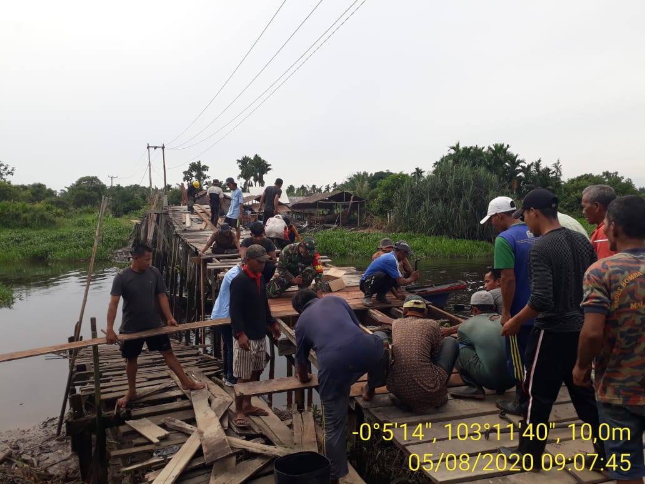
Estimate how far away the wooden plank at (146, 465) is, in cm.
388.2
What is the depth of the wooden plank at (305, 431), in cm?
403.9
